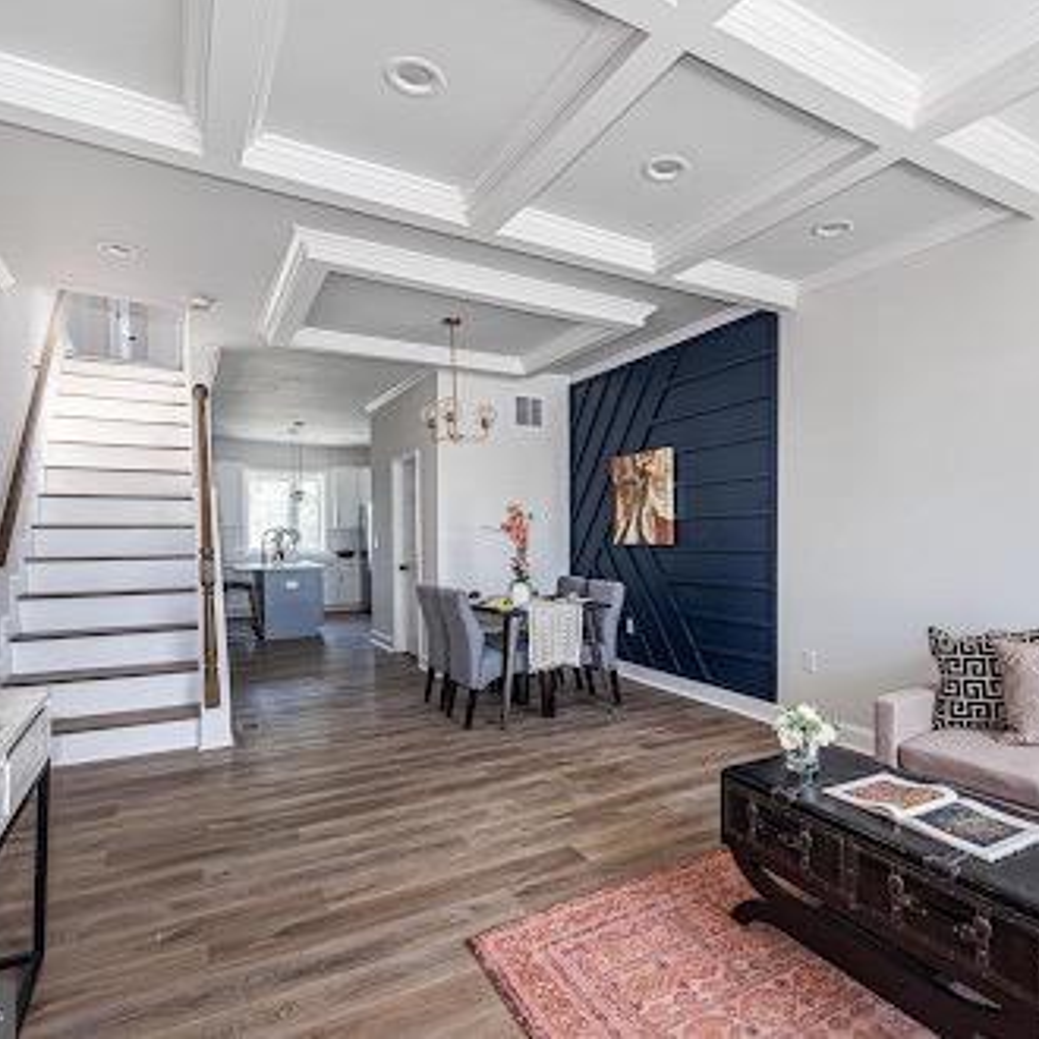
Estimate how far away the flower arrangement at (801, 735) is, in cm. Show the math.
Endpoints: (774, 732), (838, 732)
True span ~ 20.1 cm
Span in the image = 838 - 774 = 64 px
Focal length ~ 700 px
Depth = focal length * true span / span in the image = 700 * 20.1 / 64 = 219.8 cm
